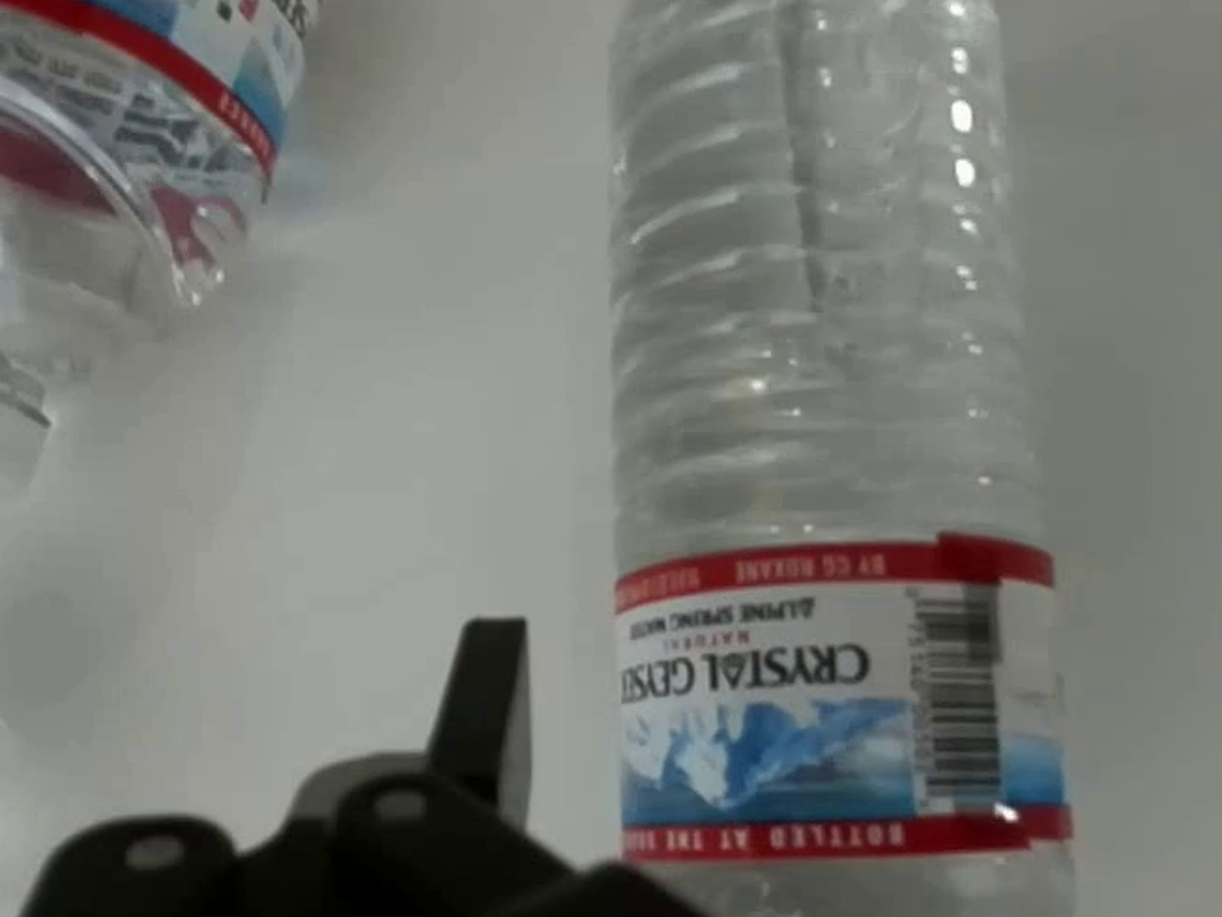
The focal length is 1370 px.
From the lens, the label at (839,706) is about 178 millimetres away.
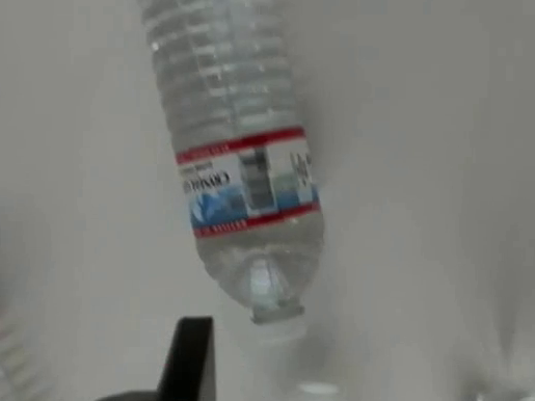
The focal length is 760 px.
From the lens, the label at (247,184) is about 347 millimetres away.
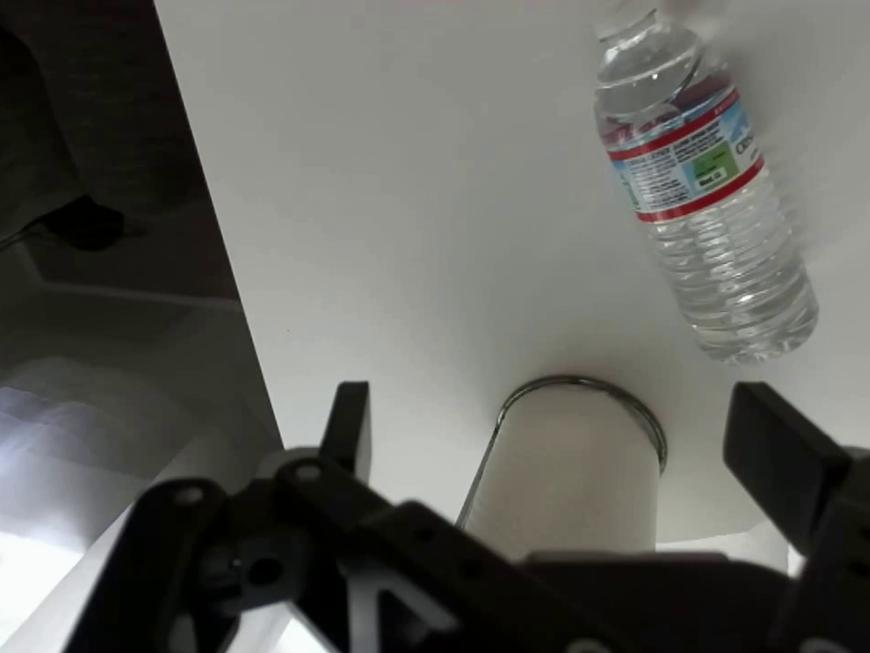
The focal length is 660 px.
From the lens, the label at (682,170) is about 311 millimetres away.
